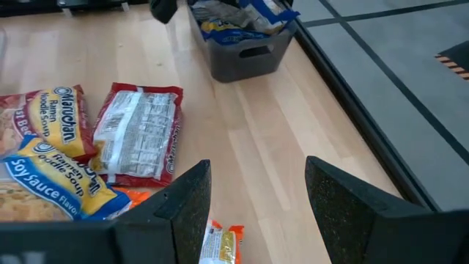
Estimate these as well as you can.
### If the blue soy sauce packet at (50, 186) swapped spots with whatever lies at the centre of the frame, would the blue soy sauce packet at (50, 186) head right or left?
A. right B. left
A

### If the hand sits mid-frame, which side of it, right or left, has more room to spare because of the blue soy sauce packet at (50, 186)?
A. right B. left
A

